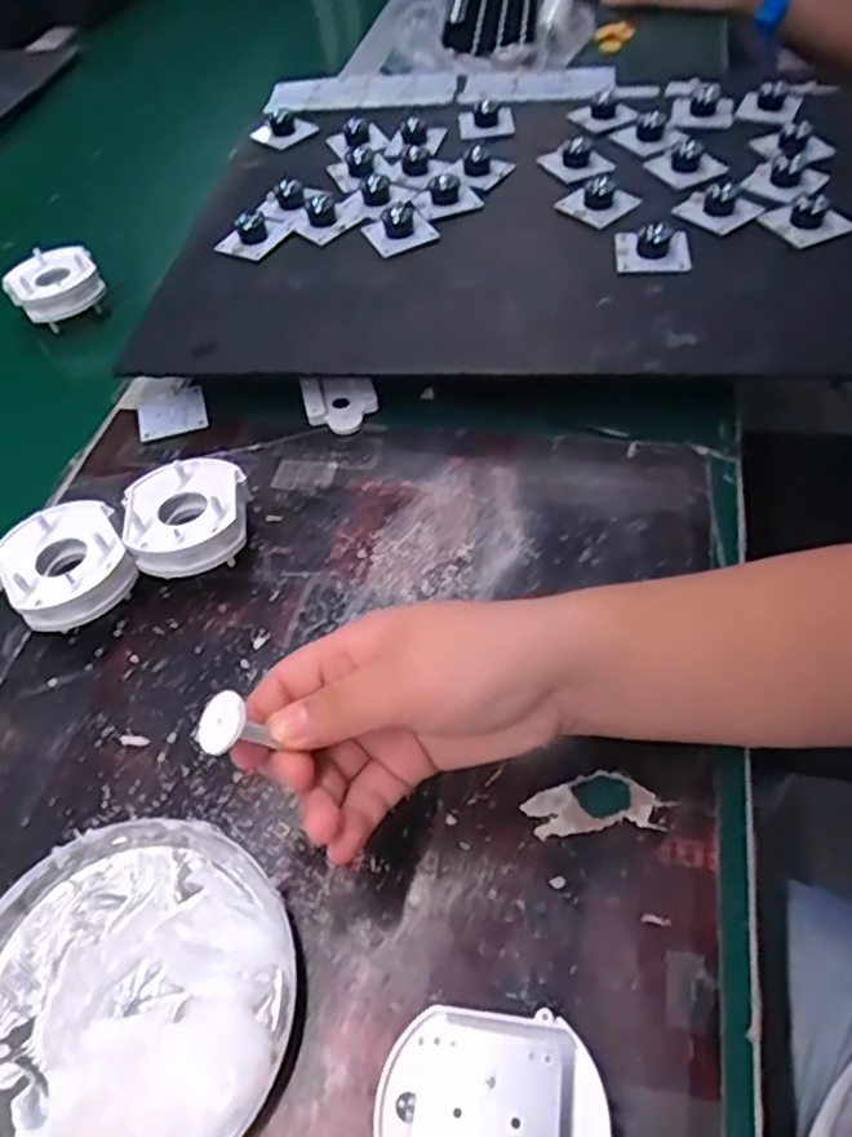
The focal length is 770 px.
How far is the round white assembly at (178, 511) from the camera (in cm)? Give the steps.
Edge pixels: (123, 518), (247, 518)
Actual span ≈ 6.6 cm
Span in the image = 247 - 123 = 124 px
Depth = focal length × actual span / span in the image = 770 × 6.6 / 124 = 41.0 cm
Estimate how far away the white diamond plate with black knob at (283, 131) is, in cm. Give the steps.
Edge pixels: (250, 132), (318, 132)
Actual span ≈ 5.7 cm
Span in the image = 318 - 250 = 68 px
Depth = focal length × actual span / span in the image = 770 × 5.7 / 68 = 64.5 cm
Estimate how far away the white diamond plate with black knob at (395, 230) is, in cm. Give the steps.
Edge pixels: (378, 253), (421, 216)
Actual span ≈ 4.0 cm
Span in the image = √((421 - 378)² + (253 - 216)²) = 57 px
Depth = focal length × actual span / span in the image = 770 × 4.0 / 57 = 54.0 cm
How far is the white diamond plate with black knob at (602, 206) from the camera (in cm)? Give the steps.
Edge pixels: (554, 206), (640, 200)
Actual span ≈ 5.9 cm
Span in the image = √((640 - 554)² + (206 - 200)²) = 86 px
Depth = focal length × actual span / span in the image = 770 × 5.9 / 86 = 52.8 cm
